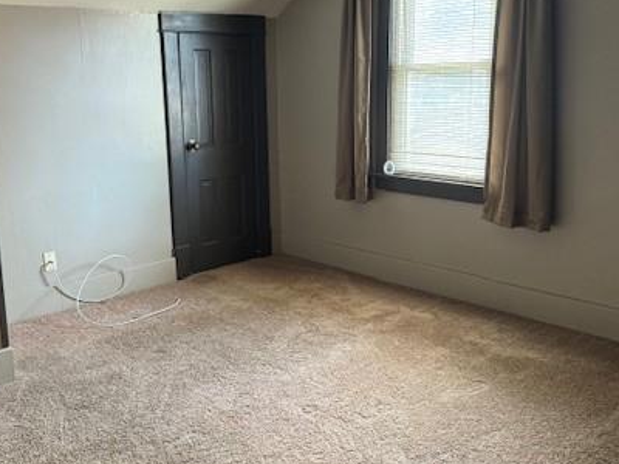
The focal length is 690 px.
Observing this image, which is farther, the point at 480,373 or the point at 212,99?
the point at 212,99

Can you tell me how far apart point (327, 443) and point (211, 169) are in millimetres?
2407

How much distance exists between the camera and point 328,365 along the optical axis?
3145 mm

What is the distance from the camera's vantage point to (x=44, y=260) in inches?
147

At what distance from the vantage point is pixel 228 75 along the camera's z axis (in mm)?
4447

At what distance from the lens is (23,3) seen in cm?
343

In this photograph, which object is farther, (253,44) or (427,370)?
(253,44)

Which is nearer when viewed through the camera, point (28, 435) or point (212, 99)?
point (28, 435)

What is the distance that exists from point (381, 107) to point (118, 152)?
157 centimetres

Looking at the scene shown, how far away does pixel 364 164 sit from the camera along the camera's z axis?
13.8 ft

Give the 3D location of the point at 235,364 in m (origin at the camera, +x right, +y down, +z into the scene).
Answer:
(-0.34, 0.60, 3.15)

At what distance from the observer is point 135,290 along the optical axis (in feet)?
13.7

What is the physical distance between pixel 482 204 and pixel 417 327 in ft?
2.49

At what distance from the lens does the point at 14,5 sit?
3.41 meters

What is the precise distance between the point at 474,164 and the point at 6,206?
2500mm

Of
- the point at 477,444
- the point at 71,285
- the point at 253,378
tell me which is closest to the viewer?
the point at 477,444

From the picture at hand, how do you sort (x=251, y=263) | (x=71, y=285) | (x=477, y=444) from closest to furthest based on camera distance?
(x=477, y=444) → (x=71, y=285) → (x=251, y=263)

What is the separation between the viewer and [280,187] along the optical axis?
16.2 feet

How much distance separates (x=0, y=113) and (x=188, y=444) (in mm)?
2020

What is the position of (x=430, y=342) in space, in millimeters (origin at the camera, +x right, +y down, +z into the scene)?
(584, 533, 3397)

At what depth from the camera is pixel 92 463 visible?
7.79 ft

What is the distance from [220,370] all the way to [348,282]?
144cm

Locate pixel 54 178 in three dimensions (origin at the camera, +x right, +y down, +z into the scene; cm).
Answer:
(-139, -29, 372)
